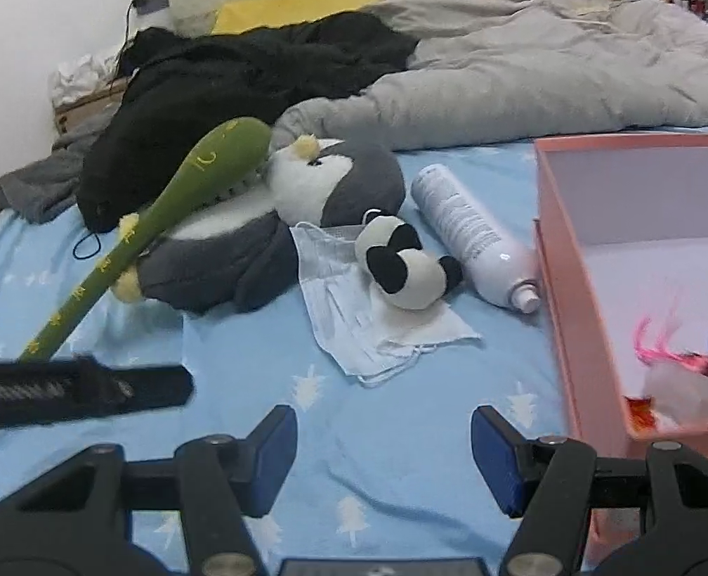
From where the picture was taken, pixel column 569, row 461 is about 3.3 in away.
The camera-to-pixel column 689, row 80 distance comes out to 27.9 in.
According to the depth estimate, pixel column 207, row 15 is 71.6 in from the camera.
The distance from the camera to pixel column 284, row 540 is 11.7 in.
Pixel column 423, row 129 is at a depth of 27.6 in.
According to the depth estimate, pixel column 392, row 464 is 13.1 in from the camera.
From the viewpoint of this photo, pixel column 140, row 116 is 27.1 in away.
